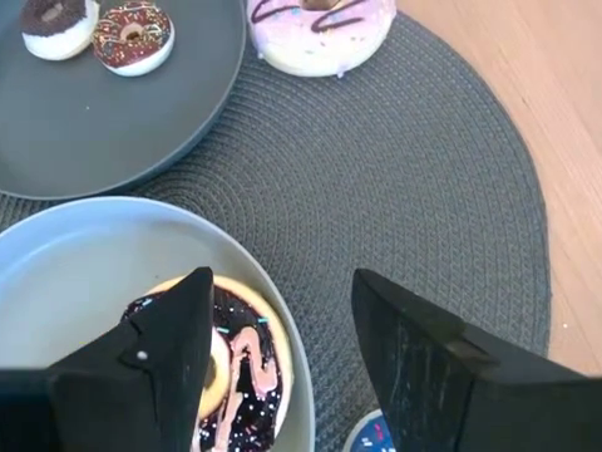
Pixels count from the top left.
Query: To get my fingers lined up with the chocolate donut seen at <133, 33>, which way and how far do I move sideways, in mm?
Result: left 80 mm
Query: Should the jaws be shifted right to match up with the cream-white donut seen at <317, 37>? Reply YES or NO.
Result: YES
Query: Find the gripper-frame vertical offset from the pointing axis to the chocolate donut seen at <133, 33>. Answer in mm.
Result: up 79 mm
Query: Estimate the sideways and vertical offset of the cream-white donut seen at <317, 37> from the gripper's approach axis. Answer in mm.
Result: right 25 mm and up 74 mm
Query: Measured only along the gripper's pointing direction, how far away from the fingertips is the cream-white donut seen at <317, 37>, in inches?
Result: 5.4 in
